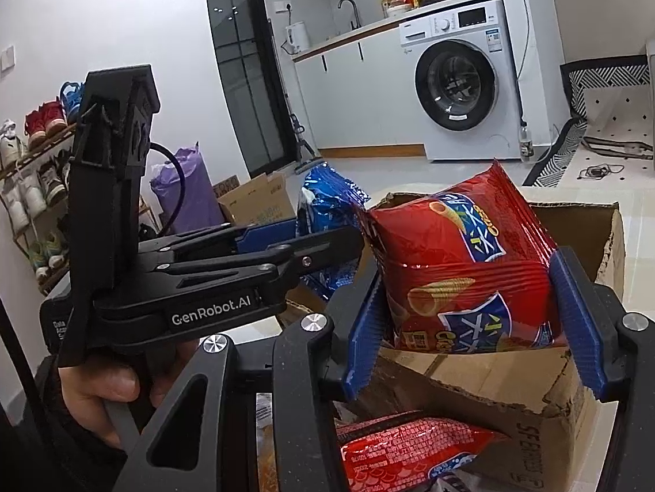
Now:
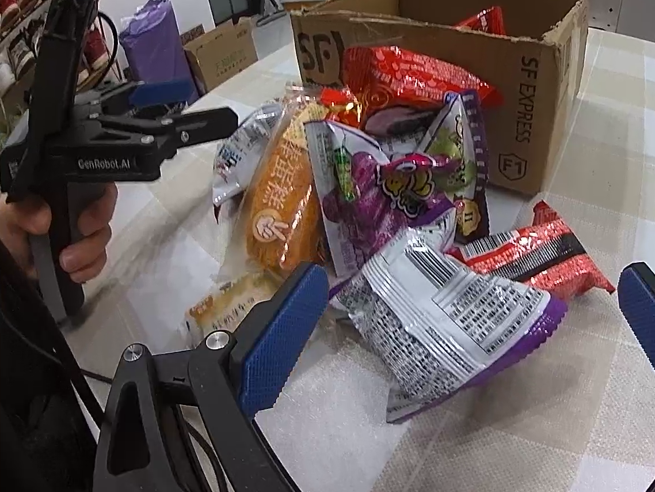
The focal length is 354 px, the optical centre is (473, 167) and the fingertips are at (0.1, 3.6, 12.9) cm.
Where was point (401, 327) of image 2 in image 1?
out of view
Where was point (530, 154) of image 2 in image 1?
[545, 478]
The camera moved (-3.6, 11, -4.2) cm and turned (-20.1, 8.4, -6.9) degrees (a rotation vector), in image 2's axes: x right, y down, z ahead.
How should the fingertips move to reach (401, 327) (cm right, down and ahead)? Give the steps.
Same point in image 1: out of view, so can't triangulate
Depth by eye ≈ 12.1 cm
Right of the camera ≈ -2.7 cm
Down from the camera ≈ 6.0 cm
From the fingertips = (right, down, depth) − fingertips = (-2.7, 6.0, 12.1) − (0.1, 3.6, 12.9) = (-2.8, 2.4, -0.8) cm
Between the fingers? no
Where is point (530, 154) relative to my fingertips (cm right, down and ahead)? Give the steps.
Same point in image 1: (545, 478)
Lens distortion: too large to triangulate
Depth by eye ≈ 21.0 cm
Right of the camera = (x − centre x) × depth ÷ focal length = (530 − 473) × 21.0 ÷ 354 = 3.4 cm
Down from the camera = (y − centre y) × depth ÷ focal length = (154 − 167) × 21.0 ÷ 354 = -0.8 cm
From the fingertips = (right, down, depth) − fingertips = (3.4, -0.8, 21.0) − (0.1, 3.6, 12.9) = (3.3, -4.4, 8.1) cm
Between the fingers? no
